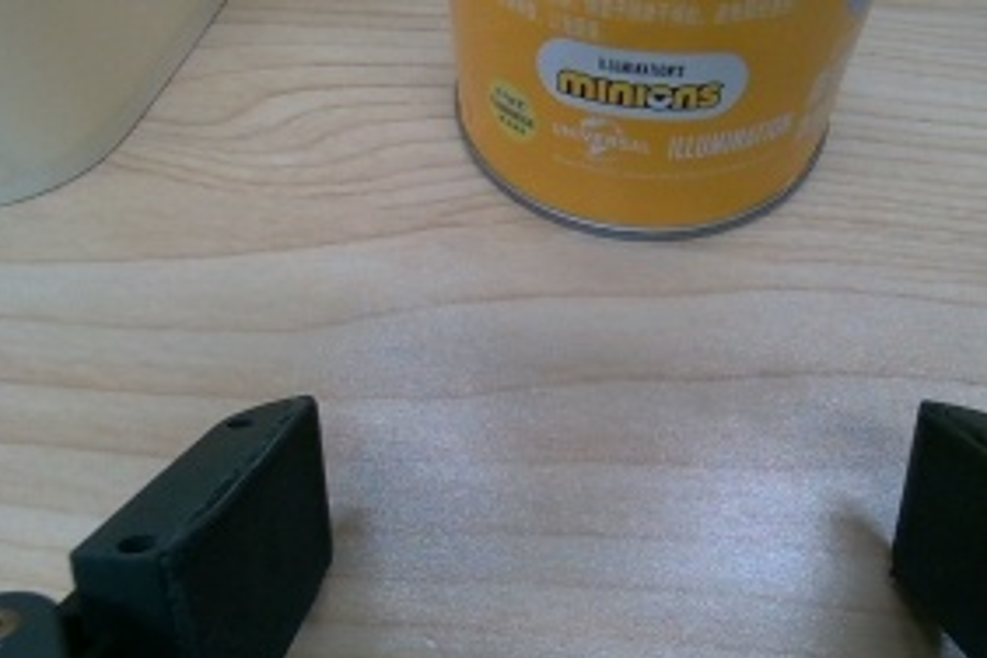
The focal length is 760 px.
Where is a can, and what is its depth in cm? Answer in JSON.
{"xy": [642, 106], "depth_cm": 10.4}
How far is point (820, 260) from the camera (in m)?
0.13
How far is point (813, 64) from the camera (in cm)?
10.5
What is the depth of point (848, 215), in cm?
13.0
